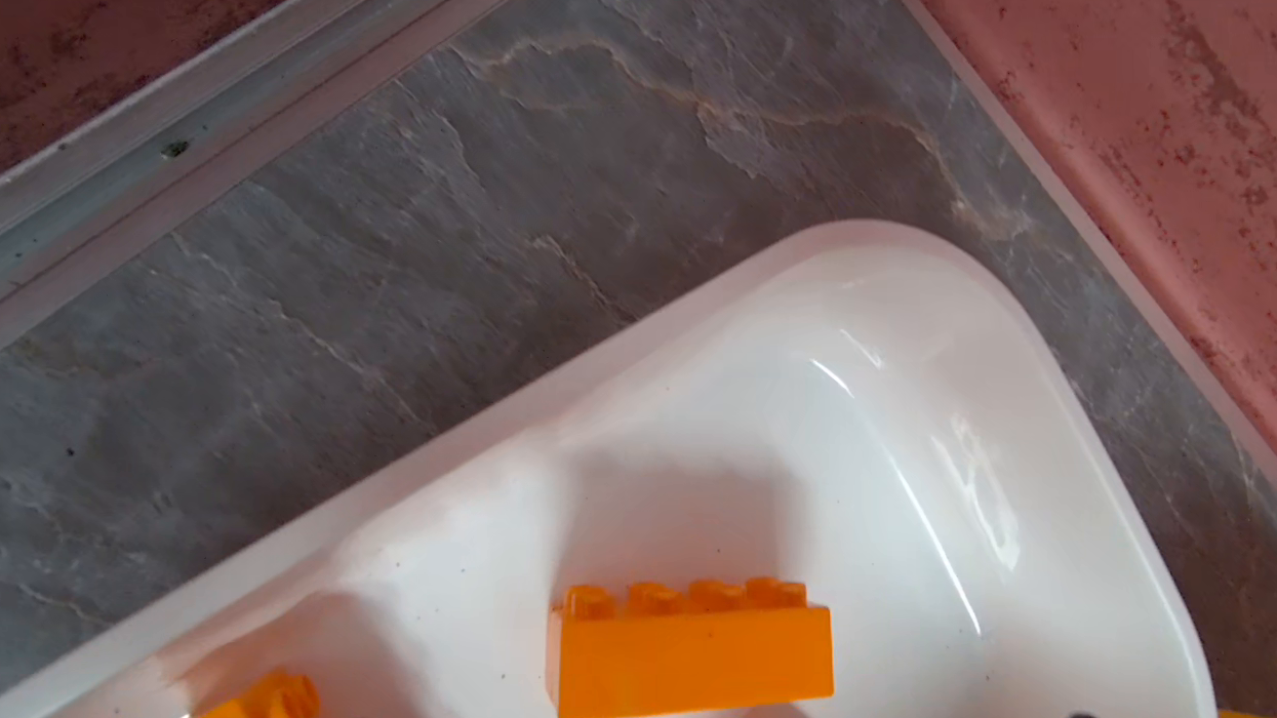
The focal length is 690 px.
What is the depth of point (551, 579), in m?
0.176
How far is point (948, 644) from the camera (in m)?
0.207
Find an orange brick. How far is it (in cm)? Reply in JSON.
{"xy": [733, 645], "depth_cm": 15.7}
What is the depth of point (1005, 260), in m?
0.249
